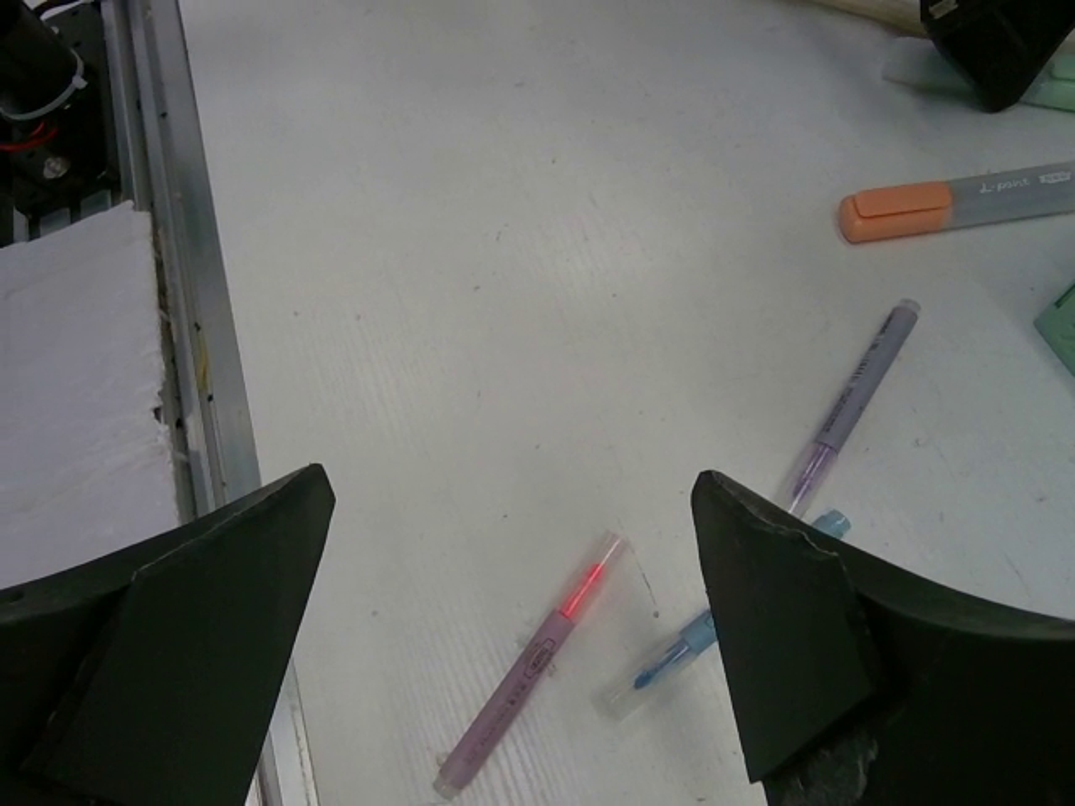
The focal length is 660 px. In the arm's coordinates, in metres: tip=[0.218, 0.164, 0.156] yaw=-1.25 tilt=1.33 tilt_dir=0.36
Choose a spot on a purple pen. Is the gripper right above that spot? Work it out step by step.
Purple pen: pixel (509, 697)
Where the gripper would land: (574, 590)
Gap right in the image: about -0.026 m
Gap up in the image: about -0.041 m
Image right, in the arm's axes = (cos(yaw), sin(yaw)) = (cos(-1.25), sin(-1.25)) = (0.315, -0.949)
Image up, in the arm's axes = (-sin(yaw), cos(yaw)) = (0.949, 0.315)
Move = gap right * image right + gap up * image up = -0.026 * (0.315, -0.949) + (-0.041) * (0.949, 0.315) = (-0.047, 0.012) m
New position = tip + move = (0.218, 0.164) + (-0.047, 0.012) = (0.171, 0.176) m
Distance to move = sqrt((-0.047)^2 + 0.012^2) = 0.049 m
Lined up (within 0.02 m)? 0.049 >= 0.02, so no
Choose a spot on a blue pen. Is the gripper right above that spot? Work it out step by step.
Blue pen: pixel (674, 654)
Where the gripper would land: (574, 590)
Gap right in the image: about 0.038 m
Gap up in the image: about -0.025 m
Image right, in the arm's axes = (cos(yaw), sin(yaw)) = (cos(-1.25), sin(-1.25)) = (0.315, -0.949)
Image up, in the arm's axes = (-sin(yaw), cos(yaw)) = (0.949, 0.315)
Move = gap right * image right + gap up * image up = 0.038 * (0.315, -0.949) + (-0.025) * (0.949, 0.315) = (-0.012, -0.044) m
New position = tip + move = (0.218, 0.164) + (-0.012, -0.044) = (0.206, 0.120) m
Distance to move = sqrt((-0.012)^2 + (-0.044)^2) = 0.046 m
Lined up (within 0.02 m)? 0.046 >= 0.02, so no
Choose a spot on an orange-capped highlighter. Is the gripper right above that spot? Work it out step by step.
Orange-capped highlighter: pixel (879, 214)
Where the gripper would land: (574, 590)
Gap right in the image: about 0.146 m
Gap up in the image: about 0.163 m
Image right, in the arm's axes = (cos(yaw), sin(yaw)) = (cos(-1.25), sin(-1.25)) = (0.315, -0.949)
Image up, in the arm's axes = (-sin(yaw), cos(yaw)) = (0.949, 0.315)
Move = gap right * image right + gap up * image up = 0.146 * (0.315, -0.949) + 0.163 * (0.949, 0.315) = (0.201, -0.087) m
New position = tip + move = (0.218, 0.164) + (0.201, -0.087) = (0.419, 0.077) m
Distance to move = sqrt(0.201^2 + (-0.087)^2) = 0.219 m
Lined up (within 0.02 m)? 0.219 >= 0.02, so no
